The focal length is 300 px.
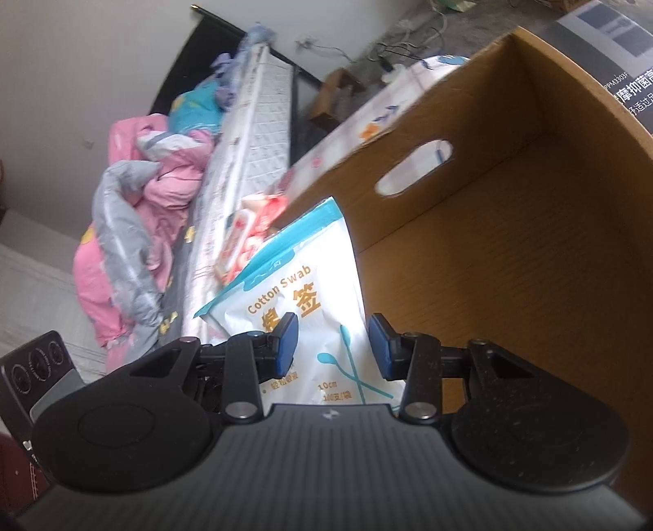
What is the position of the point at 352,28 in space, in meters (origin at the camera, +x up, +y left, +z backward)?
(1.250, -0.118, -1.386)

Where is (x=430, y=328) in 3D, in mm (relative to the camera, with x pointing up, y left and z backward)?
(-70, -88, -257)

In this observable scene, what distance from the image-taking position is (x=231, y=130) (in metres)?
0.951

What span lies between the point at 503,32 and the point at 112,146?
174.7cm

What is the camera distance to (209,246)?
27.34 inches

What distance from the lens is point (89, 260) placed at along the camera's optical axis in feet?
3.289

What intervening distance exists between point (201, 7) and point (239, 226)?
1543mm

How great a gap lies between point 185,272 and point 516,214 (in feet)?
2.655

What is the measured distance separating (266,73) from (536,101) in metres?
1.350

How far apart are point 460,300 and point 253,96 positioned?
1.127 metres

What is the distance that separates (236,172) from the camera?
2.755ft

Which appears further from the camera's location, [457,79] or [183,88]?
[183,88]

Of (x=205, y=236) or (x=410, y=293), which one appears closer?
(x=410, y=293)

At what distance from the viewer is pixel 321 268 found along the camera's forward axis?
0.140 m

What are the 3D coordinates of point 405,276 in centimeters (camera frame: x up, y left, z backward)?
(-2.5, -7.3, -29.3)

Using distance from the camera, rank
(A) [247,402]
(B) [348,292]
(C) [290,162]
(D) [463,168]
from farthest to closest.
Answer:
1. (C) [290,162]
2. (D) [463,168]
3. (B) [348,292]
4. (A) [247,402]

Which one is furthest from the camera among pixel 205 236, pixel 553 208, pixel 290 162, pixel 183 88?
pixel 183 88

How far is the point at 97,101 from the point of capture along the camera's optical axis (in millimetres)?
1508

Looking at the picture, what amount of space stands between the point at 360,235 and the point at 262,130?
2.979 ft

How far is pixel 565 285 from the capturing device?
0.176m

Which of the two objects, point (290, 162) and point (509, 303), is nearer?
point (509, 303)

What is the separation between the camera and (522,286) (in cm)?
20.4

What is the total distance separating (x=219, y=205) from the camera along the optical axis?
2.492 ft
